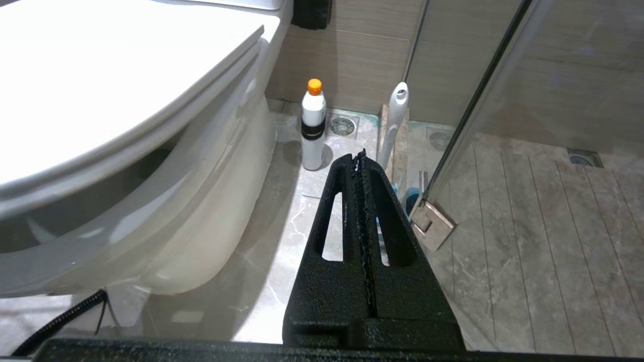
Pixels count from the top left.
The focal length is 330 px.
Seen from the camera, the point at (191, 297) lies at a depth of 27.2 in.
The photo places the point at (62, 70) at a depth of 18.1 in.
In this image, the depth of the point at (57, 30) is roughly 20.4 in.
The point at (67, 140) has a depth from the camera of 15.0 in.
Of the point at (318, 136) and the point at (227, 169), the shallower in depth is the point at (227, 169).
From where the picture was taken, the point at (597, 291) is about 27.3 in away.
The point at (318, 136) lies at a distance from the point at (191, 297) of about 17.9 in.
